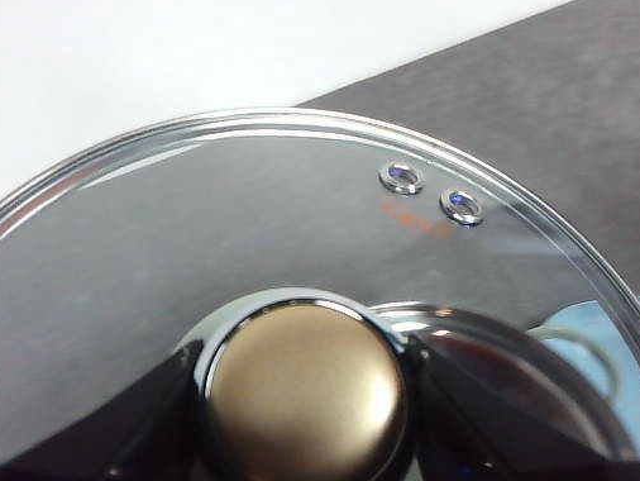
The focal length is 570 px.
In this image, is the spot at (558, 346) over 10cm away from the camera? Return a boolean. True
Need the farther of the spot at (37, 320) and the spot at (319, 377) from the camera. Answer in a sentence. The farther one is the spot at (37, 320).
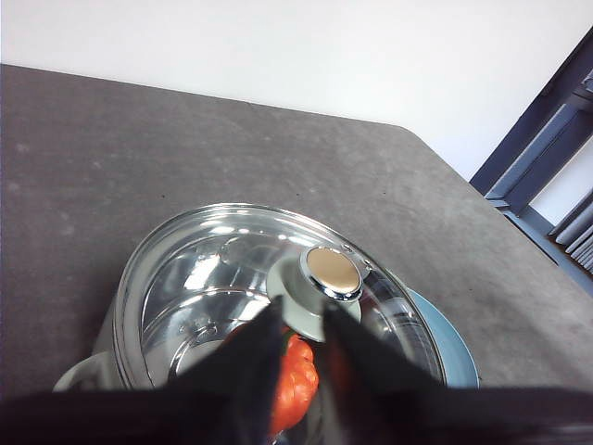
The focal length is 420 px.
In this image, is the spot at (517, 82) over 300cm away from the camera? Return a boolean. False
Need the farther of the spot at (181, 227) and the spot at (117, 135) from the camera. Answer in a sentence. The farther one is the spot at (117, 135).
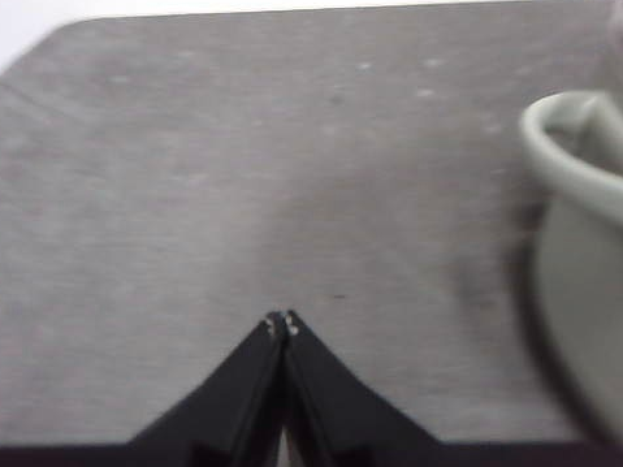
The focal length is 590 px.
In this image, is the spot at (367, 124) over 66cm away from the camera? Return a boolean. False
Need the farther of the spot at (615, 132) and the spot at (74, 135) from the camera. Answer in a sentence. The farther one is the spot at (74, 135).
